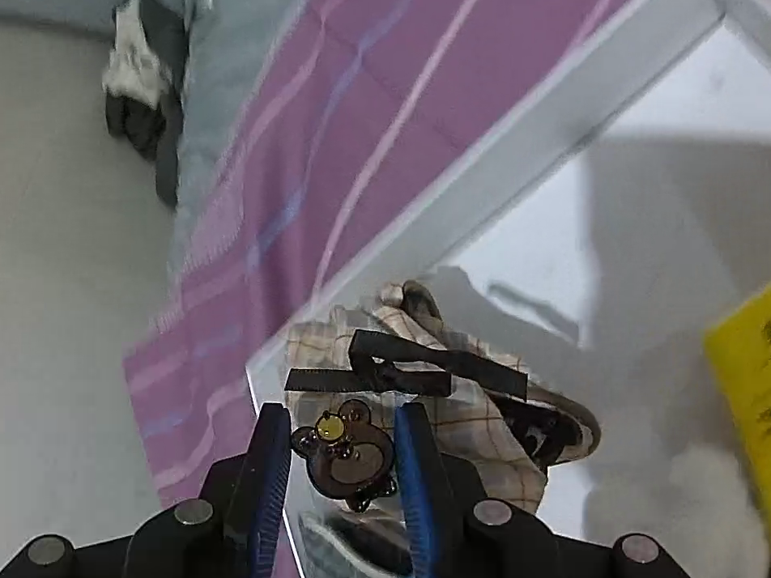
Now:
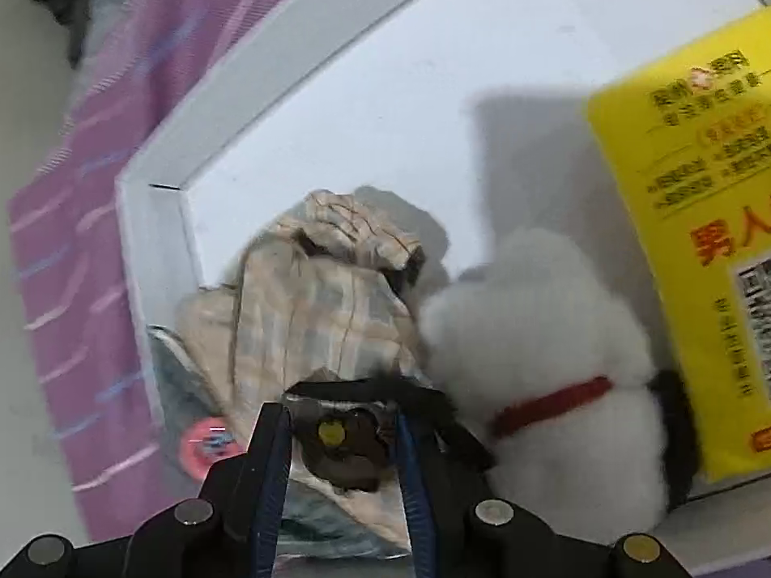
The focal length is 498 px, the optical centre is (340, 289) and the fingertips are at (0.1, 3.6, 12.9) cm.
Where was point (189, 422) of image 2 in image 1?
out of view
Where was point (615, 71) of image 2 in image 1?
[734, 301]
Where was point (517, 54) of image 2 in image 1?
[634, 262]
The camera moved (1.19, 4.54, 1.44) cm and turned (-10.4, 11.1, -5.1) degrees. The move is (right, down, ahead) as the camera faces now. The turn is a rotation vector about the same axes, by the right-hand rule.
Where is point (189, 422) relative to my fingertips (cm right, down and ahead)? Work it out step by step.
Match in image 1: out of view, so can't triangulate
Estimated depth ≈ 17.3 cm
Right of the camera ≈ -5.6 cm
Down from the camera ≈ 4.9 cm
Offset = (right, down, depth) − fingertips = (-5.6, 4.9, 17.3) − (0.1, 3.6, 12.9) = (-5.7, 1.3, 4.4) cm
Between the fingers? no
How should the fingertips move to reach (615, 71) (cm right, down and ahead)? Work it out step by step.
Match in image 1: (734, 301)
Lens distortion: too large to triangulate
Estimated depth ≈ 11.7 cm
Right of the camera ≈ 7.9 cm
Down from the camera ≈ -6.3 cm
Offset = (right, down, depth) − fingertips = (7.9, -6.3, 11.7) − (0.1, 3.6, 12.9) = (7.8, -9.9, -1.2) cm
Between the fingers? no
